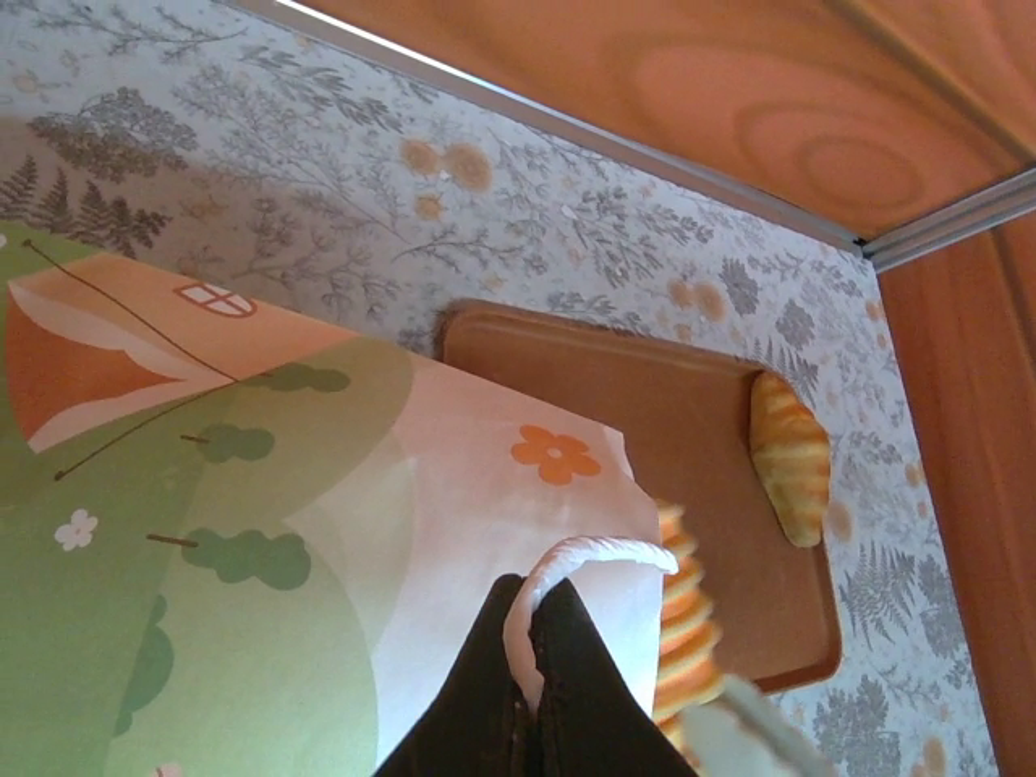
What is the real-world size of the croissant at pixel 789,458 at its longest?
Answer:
Approx. 0.136m
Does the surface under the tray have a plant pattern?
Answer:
Yes, it is printed with leaves and plants.
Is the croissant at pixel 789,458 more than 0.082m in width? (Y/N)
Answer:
N
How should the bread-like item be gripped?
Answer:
Gently, around its middle, without squashing it.
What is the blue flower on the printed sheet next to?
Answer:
The flower near the sheet's edge is orange, not blue.
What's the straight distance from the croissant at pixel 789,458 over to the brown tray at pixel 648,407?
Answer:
Approx. 0.133m
